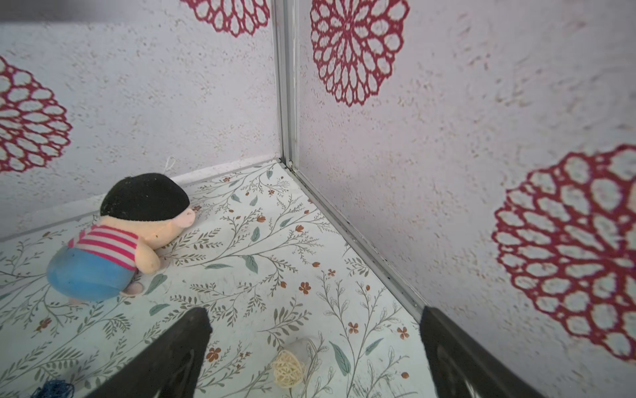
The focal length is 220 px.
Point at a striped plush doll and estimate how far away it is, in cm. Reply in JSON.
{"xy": [146, 213], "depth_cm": 30.4}
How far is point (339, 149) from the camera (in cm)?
43.4
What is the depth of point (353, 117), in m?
0.375
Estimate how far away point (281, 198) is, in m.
0.453
